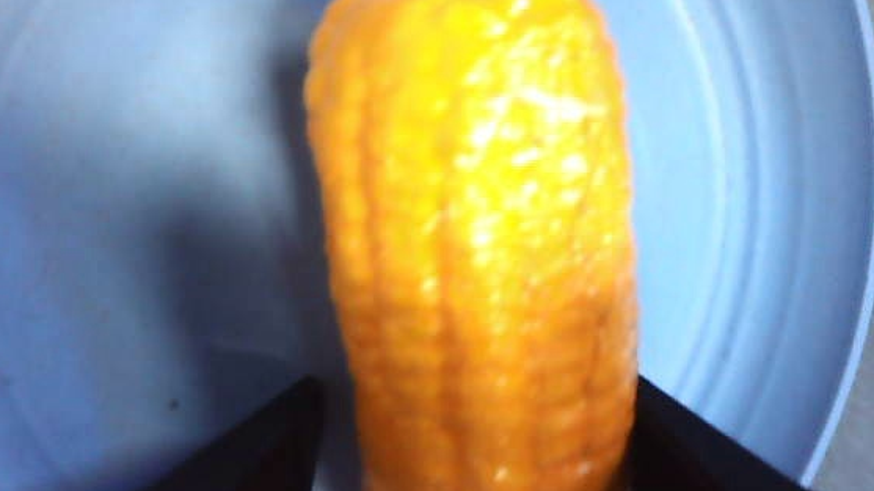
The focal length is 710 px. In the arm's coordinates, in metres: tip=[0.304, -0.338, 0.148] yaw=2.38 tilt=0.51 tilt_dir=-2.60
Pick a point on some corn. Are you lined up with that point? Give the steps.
Corn: at (477, 269)
Where the gripper would land: (479, 394)
Gap right in the picture ≈ -0.006 m
Gap up in the picture ≈ 0.019 m
Picture right, in the arm's axes = (cos(yaw), sin(yaw)) = (cos(2.38), sin(2.38)) = (-0.724, 0.690)
Picture up, in the arm's axes = (-sin(yaw), cos(yaw)) = (-0.690, -0.724)
Move = gap right · picture right + gap up · picture up = -0.006 · (-0.724, 0.690) + 0.019 · (-0.690, -0.724) = (-0.009, -0.018) m
Goal = tip + move = (0.304, -0.338) + (-0.009, -0.018) = (0.295, -0.356) m
Distance to move = √((-0.009)² + (-0.018)²) = 0.02012 m
Lined up (within 0.02 m)? 0.02012 ≥ 0.02, so no
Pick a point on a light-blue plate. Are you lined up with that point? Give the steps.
Light-blue plate: at (116, 160)
Where the gripper would land: (479, 394)
Gap right in the picture ≈ -0.059 m
Gap up in the picture ≈ 0.039 m
Picture right, in the arm's axes = (cos(yaw), sin(yaw)) = (cos(2.38), sin(2.38)) = (-0.724, 0.690)
Picture up, in the arm's axes = (-sin(yaw), cos(yaw)) = (-0.690, -0.724)
Move = gap right · picture right + gap up · picture up = -0.059 · (-0.724, 0.690) + 0.039 · (-0.690, -0.724) = (0.016, -0.069) m
Goal = tip + move = (0.304, -0.338) + (0.016, -0.069) = (0.320, -0.407) m
Distance to move = √(0.016² + (-0.069)²) = 0.071 m
Lined up (within 0.02 m)? 0.071 ≥ 0.02, so no
